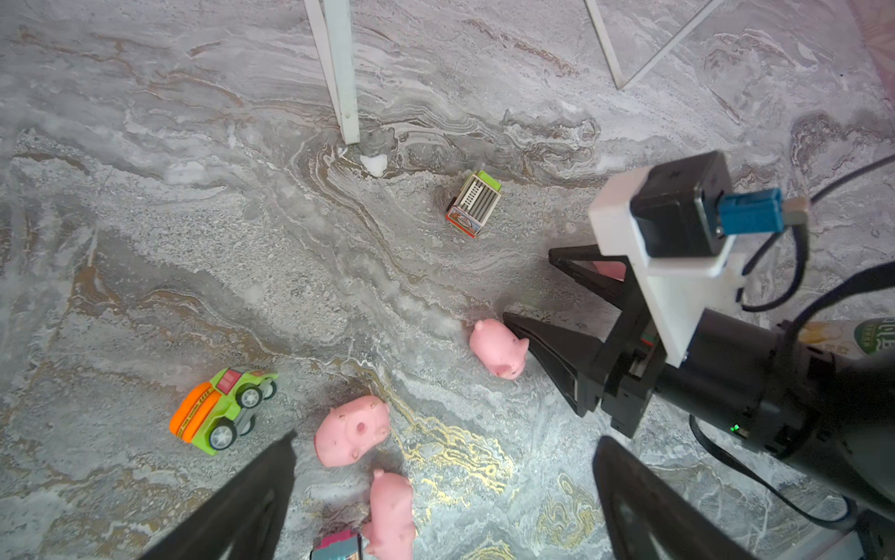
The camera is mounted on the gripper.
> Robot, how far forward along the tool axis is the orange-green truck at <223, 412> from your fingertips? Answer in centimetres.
~6.3 centimetres
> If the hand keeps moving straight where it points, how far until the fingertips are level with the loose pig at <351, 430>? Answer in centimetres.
~6.8 centimetres
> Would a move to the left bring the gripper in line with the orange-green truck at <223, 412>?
yes
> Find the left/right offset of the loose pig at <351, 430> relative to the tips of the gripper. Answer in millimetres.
left: 56 millimetres
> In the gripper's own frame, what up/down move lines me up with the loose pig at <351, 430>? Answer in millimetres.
down: 77 millimetres
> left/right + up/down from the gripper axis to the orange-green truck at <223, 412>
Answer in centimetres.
left: 12.5 centimetres; down: 5.7 centimetres
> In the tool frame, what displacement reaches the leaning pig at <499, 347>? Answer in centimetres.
right: 3.9 centimetres; down: 5.5 centimetres; forward: 11.4 centimetres
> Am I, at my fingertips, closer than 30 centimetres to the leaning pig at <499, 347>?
yes
